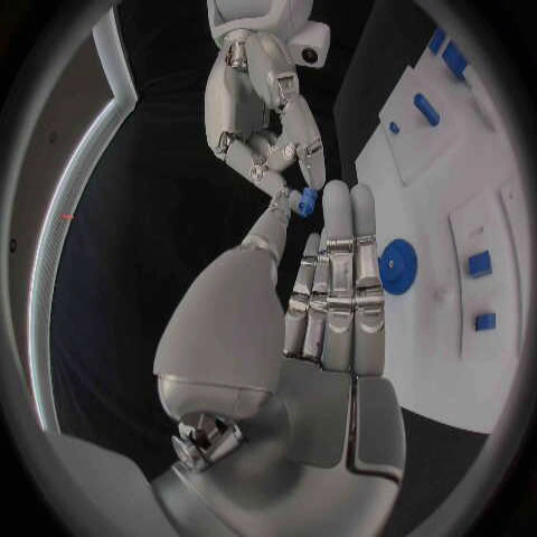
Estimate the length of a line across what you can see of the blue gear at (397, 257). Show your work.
True size ≈ 6.0 cm
Endpoints: (397, 238), (397, 294)
Apparent size = 294 − 238 = 56 px
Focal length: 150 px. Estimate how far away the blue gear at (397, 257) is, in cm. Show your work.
Depth = focal length × true size / apparent size = 150 × 6.0 / 56 = 16.1 cm
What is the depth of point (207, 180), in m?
0.662
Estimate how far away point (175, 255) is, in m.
0.608
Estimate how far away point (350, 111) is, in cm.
28.8
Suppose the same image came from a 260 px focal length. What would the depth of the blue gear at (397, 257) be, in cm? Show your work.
Depth = focal length × true size / apparent size = 260 × 6.0 / 56 = 27.9 cm
